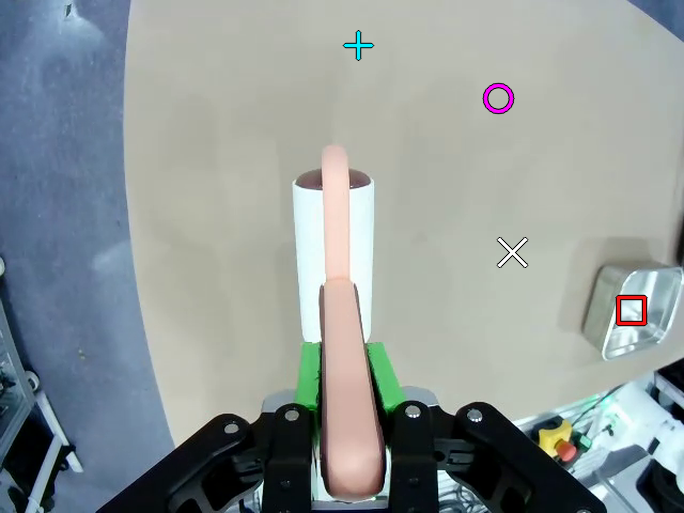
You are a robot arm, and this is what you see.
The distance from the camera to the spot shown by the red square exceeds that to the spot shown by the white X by 0.09 meters.
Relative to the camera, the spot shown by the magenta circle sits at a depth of 0.33 meters.
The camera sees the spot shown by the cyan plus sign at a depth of 0.29 meters.
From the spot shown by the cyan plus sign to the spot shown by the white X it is 0.26 meters.
